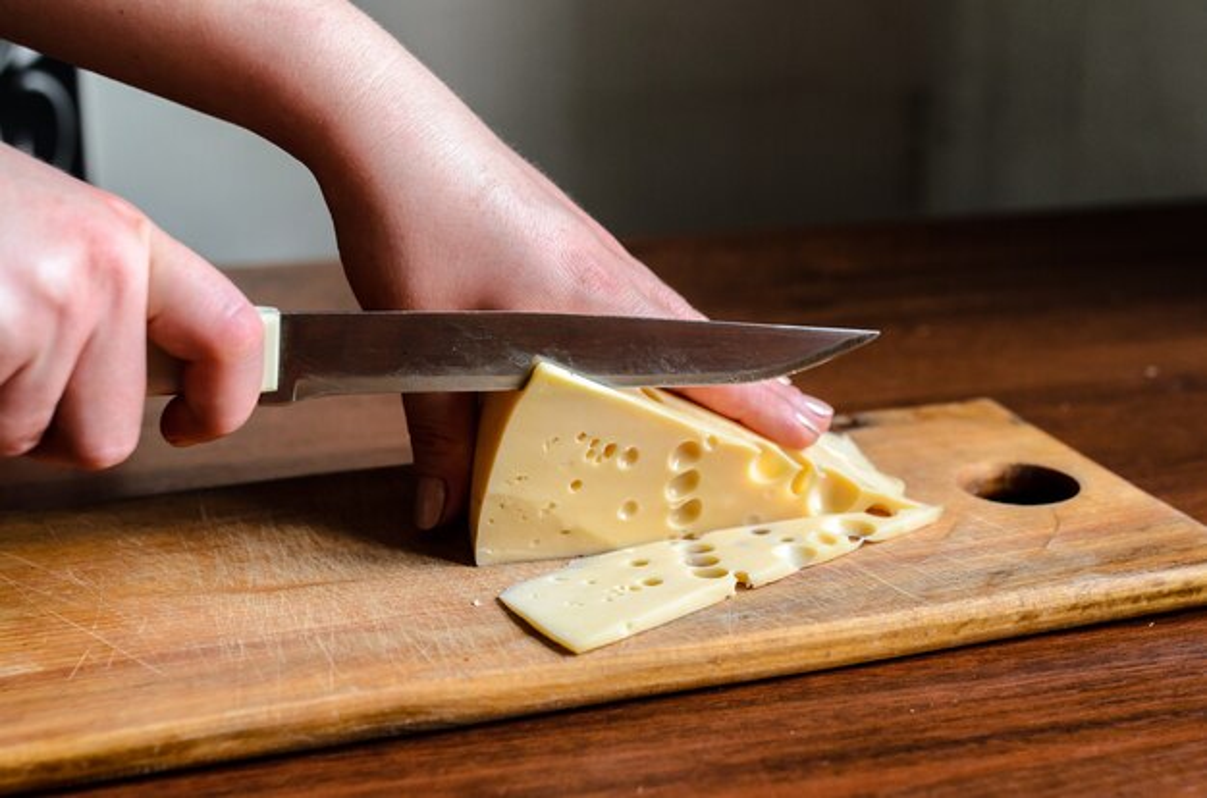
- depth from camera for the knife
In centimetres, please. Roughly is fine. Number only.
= 70
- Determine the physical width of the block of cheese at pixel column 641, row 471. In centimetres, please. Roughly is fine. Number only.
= 5
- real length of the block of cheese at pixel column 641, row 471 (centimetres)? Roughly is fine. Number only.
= 13
